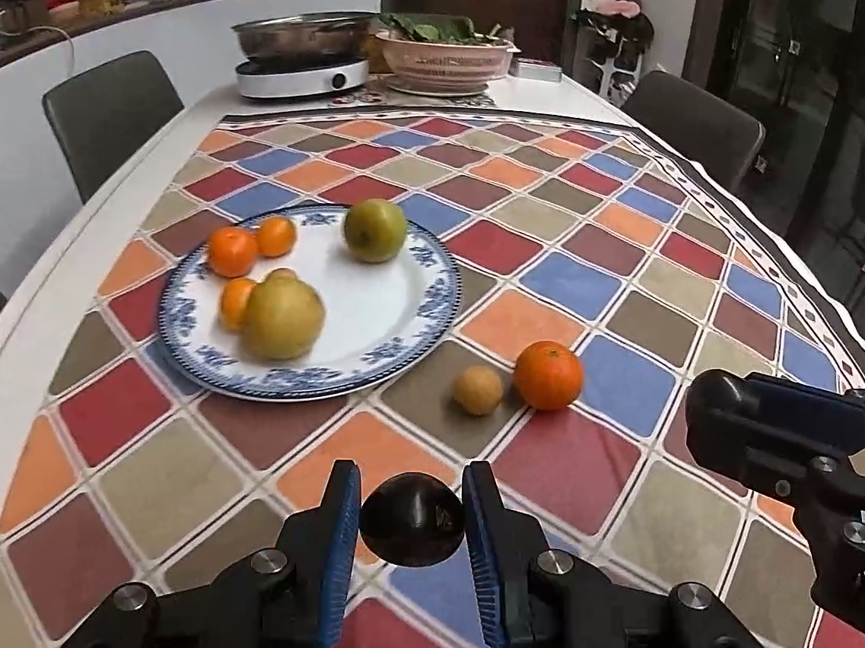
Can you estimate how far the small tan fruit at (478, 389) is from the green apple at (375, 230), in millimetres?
148

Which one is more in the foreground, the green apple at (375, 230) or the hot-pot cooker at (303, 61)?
green apple

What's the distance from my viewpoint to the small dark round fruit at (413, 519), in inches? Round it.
4

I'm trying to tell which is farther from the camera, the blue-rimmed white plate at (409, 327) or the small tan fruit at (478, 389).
blue-rimmed white plate

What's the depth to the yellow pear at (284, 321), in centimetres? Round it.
25

